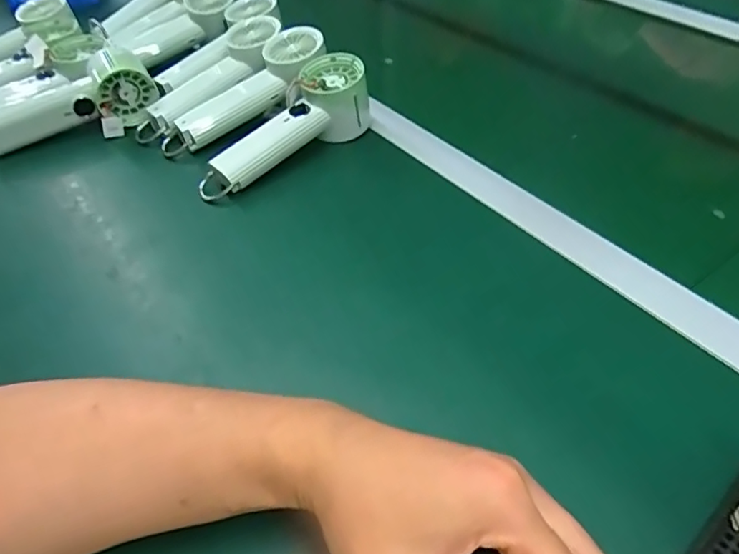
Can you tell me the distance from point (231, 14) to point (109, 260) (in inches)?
14.09

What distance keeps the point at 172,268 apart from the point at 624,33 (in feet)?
2.895

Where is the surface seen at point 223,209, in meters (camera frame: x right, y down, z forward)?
(-0.132, -0.061, 0.484)

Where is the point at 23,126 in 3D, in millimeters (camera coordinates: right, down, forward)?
(-351, -153, 532)

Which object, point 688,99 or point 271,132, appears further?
point 688,99

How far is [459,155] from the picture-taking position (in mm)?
531

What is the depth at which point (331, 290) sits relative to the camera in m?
0.431

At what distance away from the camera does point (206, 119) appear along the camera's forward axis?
55.5 centimetres

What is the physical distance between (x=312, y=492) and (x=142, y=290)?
0.828 ft

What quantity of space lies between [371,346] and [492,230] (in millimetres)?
151

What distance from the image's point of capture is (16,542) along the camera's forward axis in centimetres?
24.8

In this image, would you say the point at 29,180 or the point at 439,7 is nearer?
the point at 29,180

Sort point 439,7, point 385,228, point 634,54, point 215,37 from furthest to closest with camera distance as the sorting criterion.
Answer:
1. point 439,7
2. point 634,54
3. point 215,37
4. point 385,228

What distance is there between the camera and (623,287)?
0.417 meters

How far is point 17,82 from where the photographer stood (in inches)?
22.78

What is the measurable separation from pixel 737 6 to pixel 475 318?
2.398ft

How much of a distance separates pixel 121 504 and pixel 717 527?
29.5cm

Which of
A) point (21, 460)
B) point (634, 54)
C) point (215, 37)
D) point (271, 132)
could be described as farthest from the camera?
point (634, 54)

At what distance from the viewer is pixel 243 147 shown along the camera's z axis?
1.648 feet

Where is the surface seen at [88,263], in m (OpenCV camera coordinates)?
(-0.240, -0.012, 0.450)

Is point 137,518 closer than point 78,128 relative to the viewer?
Yes

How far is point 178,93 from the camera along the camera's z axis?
575mm

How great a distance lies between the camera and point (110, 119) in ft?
1.819
